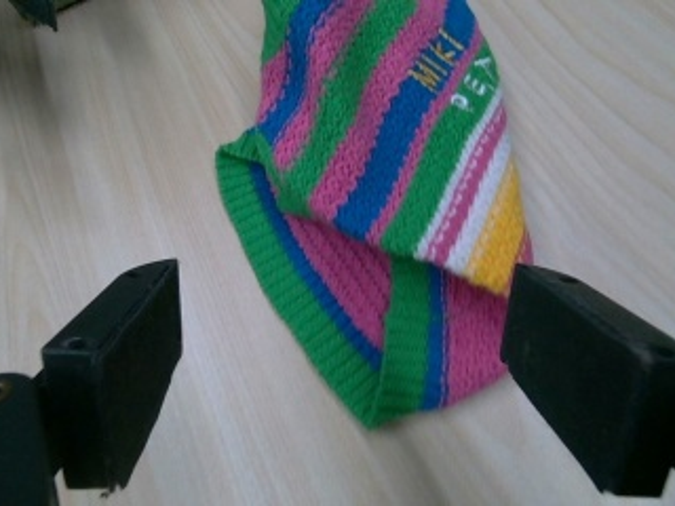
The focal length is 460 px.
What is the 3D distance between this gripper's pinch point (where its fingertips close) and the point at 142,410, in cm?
5.4

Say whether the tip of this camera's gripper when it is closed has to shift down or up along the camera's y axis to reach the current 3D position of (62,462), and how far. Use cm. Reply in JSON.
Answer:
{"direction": "down", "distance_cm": 2.4}

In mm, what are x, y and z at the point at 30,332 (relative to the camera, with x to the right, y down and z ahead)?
(-149, 39, 209)

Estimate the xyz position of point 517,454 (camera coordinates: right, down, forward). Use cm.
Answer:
(6.3, 7.1, 16.7)

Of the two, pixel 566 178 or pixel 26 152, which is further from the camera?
pixel 26 152

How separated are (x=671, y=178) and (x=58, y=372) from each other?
228 millimetres

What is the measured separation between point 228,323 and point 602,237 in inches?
6.22

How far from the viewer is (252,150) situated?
0.725 feet

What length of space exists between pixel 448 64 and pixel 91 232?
18.8 centimetres

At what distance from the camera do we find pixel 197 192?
227 millimetres

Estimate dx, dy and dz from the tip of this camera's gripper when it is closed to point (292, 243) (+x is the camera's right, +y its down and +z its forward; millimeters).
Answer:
(-20, -11, 94)

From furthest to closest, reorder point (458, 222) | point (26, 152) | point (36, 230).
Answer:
point (26, 152) > point (36, 230) > point (458, 222)

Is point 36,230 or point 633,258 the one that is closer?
point 633,258

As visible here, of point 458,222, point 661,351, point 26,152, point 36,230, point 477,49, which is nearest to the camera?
point 661,351

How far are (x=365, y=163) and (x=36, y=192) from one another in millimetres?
188

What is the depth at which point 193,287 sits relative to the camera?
208 mm

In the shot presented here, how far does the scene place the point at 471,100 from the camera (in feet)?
0.628

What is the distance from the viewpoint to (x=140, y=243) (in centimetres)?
22.0

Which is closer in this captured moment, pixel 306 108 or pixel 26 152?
pixel 306 108

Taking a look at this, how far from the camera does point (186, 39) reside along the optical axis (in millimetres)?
269

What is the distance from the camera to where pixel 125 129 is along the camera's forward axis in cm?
24.9

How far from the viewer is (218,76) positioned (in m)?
0.254

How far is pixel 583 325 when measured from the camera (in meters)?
0.078

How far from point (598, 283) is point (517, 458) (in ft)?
0.242

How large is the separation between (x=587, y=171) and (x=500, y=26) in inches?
3.59

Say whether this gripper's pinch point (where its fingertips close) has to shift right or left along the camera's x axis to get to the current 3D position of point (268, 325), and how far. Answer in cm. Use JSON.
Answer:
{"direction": "left", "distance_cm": 2.9}

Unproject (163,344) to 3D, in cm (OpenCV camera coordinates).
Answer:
(-3.2, 1.7, 8.2)
